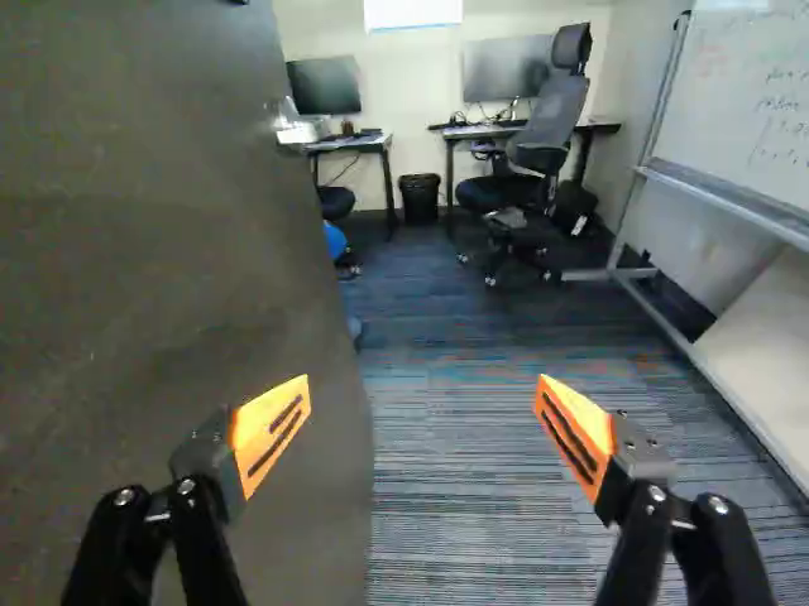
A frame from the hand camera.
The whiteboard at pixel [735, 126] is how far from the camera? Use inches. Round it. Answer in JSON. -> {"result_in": 38}
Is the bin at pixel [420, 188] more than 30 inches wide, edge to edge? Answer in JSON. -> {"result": false}
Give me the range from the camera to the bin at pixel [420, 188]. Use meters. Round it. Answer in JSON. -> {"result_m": 2.64}
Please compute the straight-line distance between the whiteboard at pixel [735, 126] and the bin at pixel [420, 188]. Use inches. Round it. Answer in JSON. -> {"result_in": 80}
